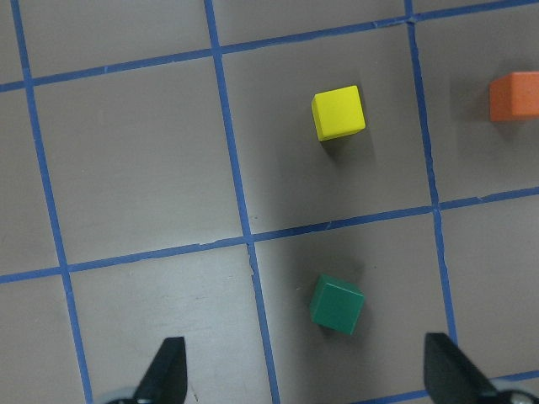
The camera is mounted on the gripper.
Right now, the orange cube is 42.8cm from the gripper tips.
